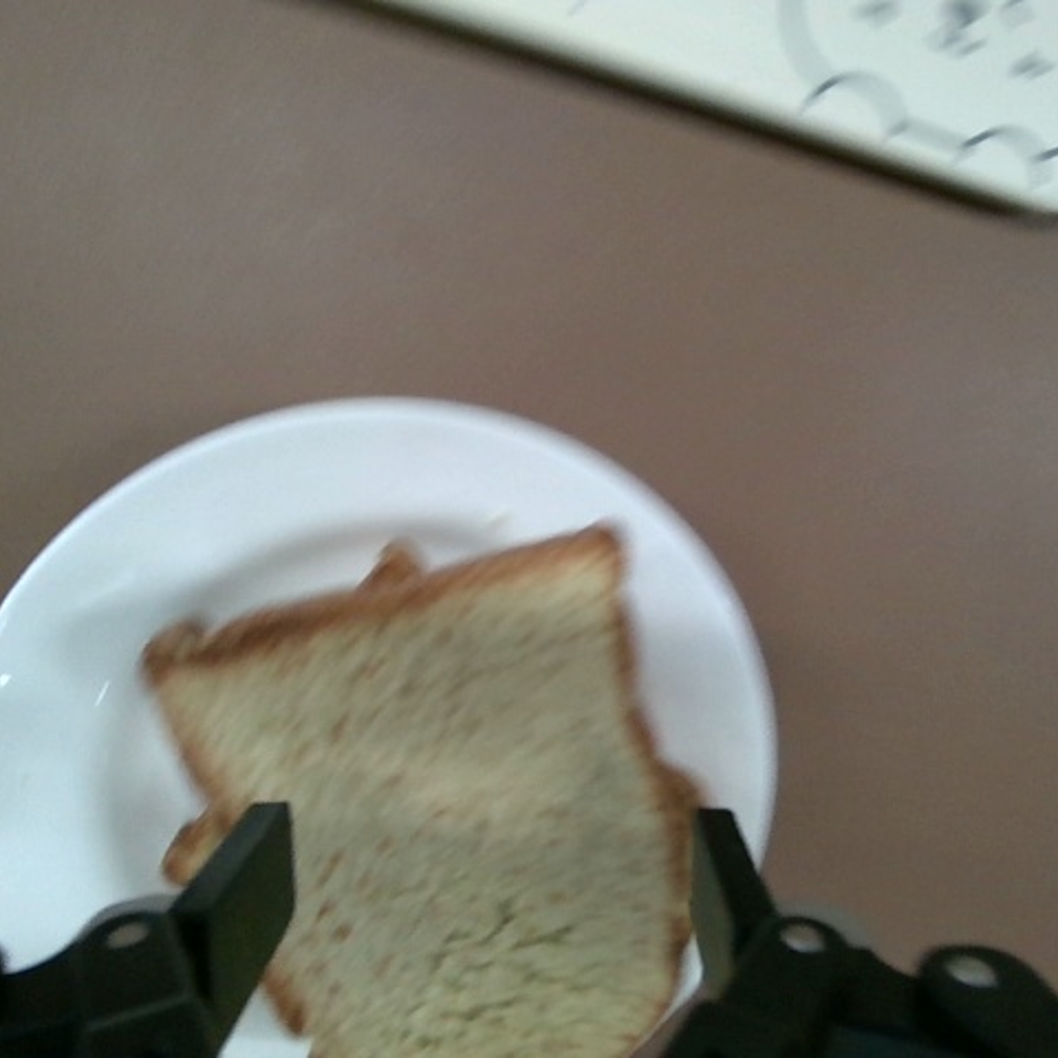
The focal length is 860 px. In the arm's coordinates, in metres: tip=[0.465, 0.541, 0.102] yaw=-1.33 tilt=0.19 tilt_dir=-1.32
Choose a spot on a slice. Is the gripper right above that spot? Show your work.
Slice: pixel (439, 772)
Going straight down, the gripper lands at: (474, 761)
Offset right in the picture ~ -0.009 m
Offset up in the picture ~ -0.002 m
Picture right, in the arm's axes = (cos(yaw), sin(yaw)) = (cos(-1.33), sin(-1.33)) = (0.238, -0.971)
Picture up, in the arm's axes = (-sin(yaw), cos(yaw)) = (0.971, 0.238)
Move = offset right * picture right + offset up * picture up = -0.009 * (0.238, -0.971) + (-0.002) * (0.971, 0.238) = (-0.004, 0.008) m
New position = tip + move = (0.465, 0.541) + (-0.004, 0.008) = (0.461, 0.549) m
Distance to move = sqrt((-0.004)**2 + 0.008**2) = 0.009 m
Lined up (within 0.02 m)? 0.009 < 0.02, so yes
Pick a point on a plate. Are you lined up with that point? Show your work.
Plate: pixel (54, 607)
Going straight down, the gripper lands at: (474, 761)
Offset right in the picture ~ -0.103 m
Offset up in the picture ~ 0.036 m
Picture right, in the arm's axes = (cos(yaw), sin(yaw)) = (cos(-1.33), sin(-1.33)) = (0.238, -0.971)
Picture up, in the arm's axes = (-sin(yaw), cos(yaw)) = (0.971, 0.238)
Move = offset right * picture right + offset up * picture up = -0.103 * (0.238, -0.971) + 0.036 * (0.971, 0.238) = (0.010, 0.109) m
New position = tip + move = (0.465, 0.541) + (0.010, 0.109) = (0.475, 0.650) m
Distance to move = sqrt(0.010**2 + 0.109**2) = 0.109 m
Lined up (within 0.02 m)? 0.109 >= 0.02, so no
